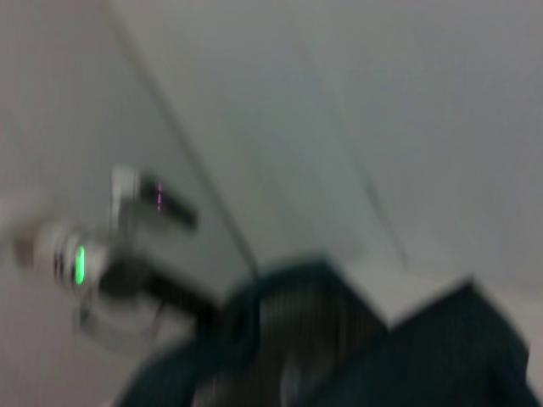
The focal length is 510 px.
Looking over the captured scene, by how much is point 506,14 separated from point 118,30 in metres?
1.218

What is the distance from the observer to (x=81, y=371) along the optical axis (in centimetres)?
147.6

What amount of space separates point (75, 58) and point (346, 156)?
38.30 inches

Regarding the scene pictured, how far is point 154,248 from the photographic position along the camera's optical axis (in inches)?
58.57

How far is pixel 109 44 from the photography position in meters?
1.413

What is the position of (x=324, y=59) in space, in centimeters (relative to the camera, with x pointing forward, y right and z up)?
(64.9, 6.0, 18.4)

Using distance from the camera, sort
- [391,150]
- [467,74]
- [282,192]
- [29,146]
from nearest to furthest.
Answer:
[467,74]
[391,150]
[282,192]
[29,146]

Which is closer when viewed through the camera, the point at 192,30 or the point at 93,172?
the point at 192,30

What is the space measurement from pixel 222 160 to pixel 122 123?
0.364m

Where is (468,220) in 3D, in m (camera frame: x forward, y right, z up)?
(0.604, 0.224, -0.017)

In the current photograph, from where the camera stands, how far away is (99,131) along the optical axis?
1.420 metres

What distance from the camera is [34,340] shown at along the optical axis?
1.431 meters

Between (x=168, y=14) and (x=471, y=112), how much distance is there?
70.6 centimetres

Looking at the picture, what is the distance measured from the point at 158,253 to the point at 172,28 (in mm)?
686

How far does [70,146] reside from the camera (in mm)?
1404

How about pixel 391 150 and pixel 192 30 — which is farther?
pixel 192 30

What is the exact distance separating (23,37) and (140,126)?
0.367 meters

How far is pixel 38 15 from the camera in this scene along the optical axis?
136.6 centimetres

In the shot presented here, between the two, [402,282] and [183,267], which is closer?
[402,282]

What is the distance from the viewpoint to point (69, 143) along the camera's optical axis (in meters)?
1.403

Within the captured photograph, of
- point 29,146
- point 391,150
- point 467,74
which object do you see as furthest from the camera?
point 29,146

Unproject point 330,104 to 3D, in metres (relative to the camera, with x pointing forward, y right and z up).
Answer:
(0.696, 0.072, 0.137)

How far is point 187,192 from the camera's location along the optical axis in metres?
1.494
